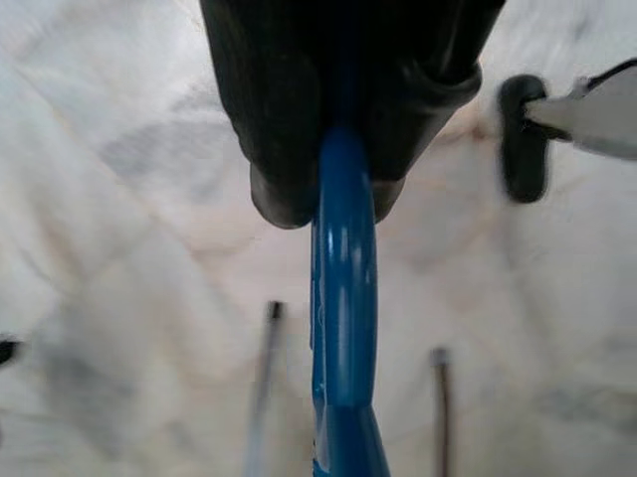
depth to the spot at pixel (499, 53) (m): 0.583
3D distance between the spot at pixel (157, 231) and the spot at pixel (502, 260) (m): 0.540
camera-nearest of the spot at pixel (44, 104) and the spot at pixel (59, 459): spot at pixel (44, 104)
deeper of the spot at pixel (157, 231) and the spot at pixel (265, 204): spot at pixel (157, 231)
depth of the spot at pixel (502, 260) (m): 0.623
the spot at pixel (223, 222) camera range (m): 0.613
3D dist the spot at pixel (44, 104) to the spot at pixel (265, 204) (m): 0.668
